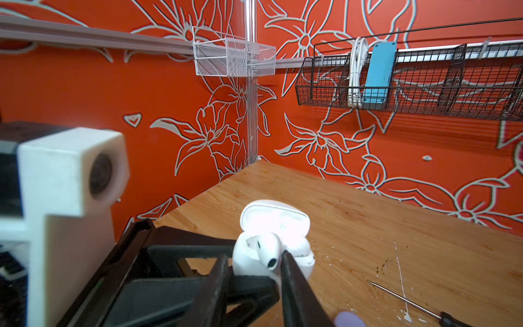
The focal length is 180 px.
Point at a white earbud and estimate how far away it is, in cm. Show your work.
Position in the image: (267, 244)
Edge pixels: (258, 255), (282, 246)
Size in pixels = √((282 − 258)² + (255 − 246)²) = 26 px
Actual size ≈ 1.4 cm
Distance from the camera = focal length × actual size / size in pixels = 180 × 1.4 / 26 = 9.7 cm
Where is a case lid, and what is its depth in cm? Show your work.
Position in the image: (265, 215)
Edge pixels: (241, 214), (309, 220)
Size in pixels = √((309 − 241)² + (220 − 214)²) = 68 px
Actual size ≈ 4.7 cm
Distance from the camera = focal length × actual size / size in pixels = 180 × 4.7 / 68 = 12.4 cm
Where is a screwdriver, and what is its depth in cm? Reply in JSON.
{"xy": [444, 316], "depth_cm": 28.4}
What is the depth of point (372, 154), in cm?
61.5
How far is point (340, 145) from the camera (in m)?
0.667
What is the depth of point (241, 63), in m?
0.528
